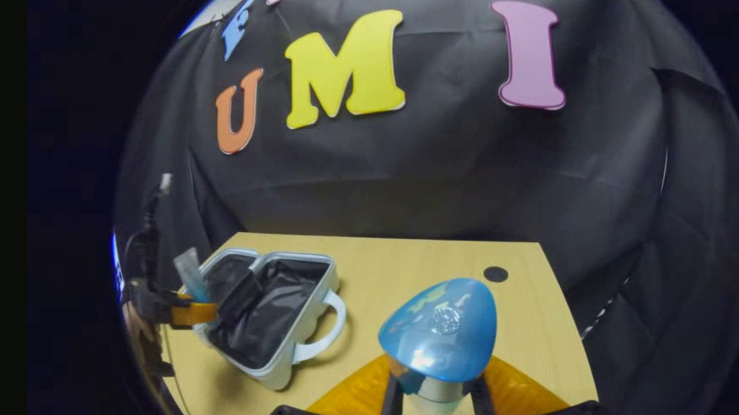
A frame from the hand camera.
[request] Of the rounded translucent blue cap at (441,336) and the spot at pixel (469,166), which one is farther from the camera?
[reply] the spot at pixel (469,166)
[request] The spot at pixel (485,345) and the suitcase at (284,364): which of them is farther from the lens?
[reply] the suitcase at (284,364)
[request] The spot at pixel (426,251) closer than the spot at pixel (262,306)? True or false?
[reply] false
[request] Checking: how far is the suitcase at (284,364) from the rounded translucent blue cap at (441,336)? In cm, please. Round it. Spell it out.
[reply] forty centimetres
